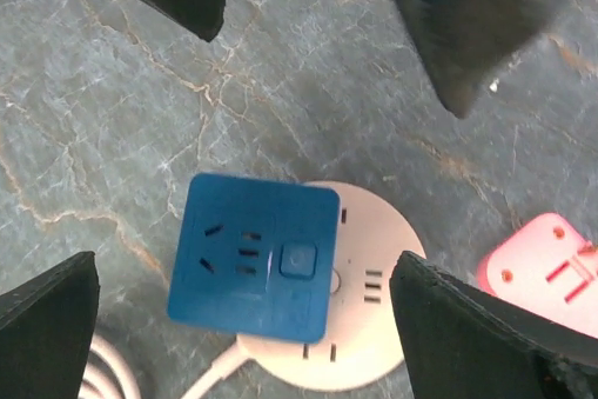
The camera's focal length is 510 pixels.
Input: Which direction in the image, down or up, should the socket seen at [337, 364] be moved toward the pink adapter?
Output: Up.
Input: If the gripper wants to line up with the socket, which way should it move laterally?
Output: Right.
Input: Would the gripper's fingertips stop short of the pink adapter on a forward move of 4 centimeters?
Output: Yes.
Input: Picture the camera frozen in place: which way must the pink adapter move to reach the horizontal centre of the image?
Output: Left.
